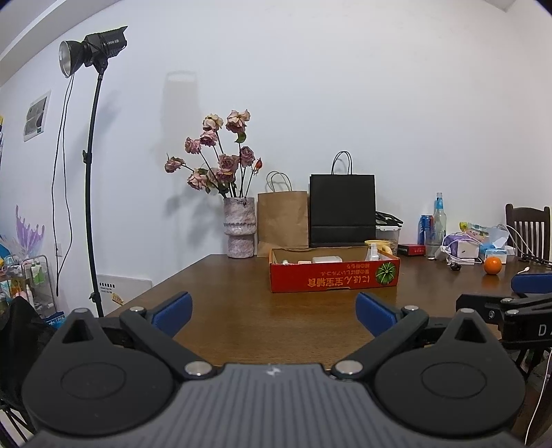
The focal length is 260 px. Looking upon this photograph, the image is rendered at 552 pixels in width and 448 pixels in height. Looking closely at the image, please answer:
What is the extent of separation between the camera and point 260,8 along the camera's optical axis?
1010mm

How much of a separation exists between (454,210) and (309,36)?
1102 millimetres

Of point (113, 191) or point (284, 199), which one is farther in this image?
point (113, 191)

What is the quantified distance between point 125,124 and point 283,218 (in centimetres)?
99.5

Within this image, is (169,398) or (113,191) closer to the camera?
(169,398)

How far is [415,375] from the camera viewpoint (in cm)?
5.0

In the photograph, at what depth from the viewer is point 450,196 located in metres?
1.008

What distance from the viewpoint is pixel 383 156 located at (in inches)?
40.57

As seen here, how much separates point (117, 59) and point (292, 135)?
4.036 ft

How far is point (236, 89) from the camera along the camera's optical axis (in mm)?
1068

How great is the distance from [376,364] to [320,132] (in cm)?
110.3

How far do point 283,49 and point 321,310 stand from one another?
116.8cm

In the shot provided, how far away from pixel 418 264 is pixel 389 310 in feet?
2.788

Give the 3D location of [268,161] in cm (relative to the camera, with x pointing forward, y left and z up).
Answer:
(108.6, 2.5, 29.2)

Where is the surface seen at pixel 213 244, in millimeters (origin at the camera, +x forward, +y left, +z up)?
(1148, 277, -67)

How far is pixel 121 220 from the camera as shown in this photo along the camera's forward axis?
3.898 ft

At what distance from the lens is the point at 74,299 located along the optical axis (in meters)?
1.280

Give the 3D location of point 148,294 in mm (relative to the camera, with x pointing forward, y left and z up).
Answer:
(573, 315, -160)

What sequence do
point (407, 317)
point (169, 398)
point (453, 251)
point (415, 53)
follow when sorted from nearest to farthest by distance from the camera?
point (169, 398) < point (407, 317) < point (453, 251) < point (415, 53)

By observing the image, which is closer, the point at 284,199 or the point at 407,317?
the point at 407,317

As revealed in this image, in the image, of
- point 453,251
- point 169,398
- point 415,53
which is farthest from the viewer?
point 415,53

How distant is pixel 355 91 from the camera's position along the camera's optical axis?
1014 millimetres

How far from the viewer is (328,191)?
967 millimetres
